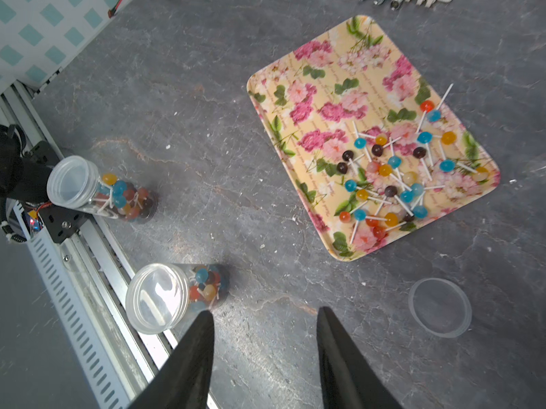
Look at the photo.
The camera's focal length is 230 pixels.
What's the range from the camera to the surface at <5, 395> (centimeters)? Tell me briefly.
From the viewpoint of this photo, the surface at <5, 395> is 31.9 cm away.
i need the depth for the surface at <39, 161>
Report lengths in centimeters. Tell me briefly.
In camera coordinates, the surface at <39, 161> has a depth of 40.2 cm.
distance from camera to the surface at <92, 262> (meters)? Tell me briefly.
The camera is separated from the surface at <92, 262> by 0.349 m.
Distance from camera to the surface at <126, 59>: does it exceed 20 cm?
Yes.
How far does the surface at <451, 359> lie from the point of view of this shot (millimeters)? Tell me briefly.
Relative to the camera, the surface at <451, 359> sits at a depth of 257 mm.
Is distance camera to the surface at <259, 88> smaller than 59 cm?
Yes.
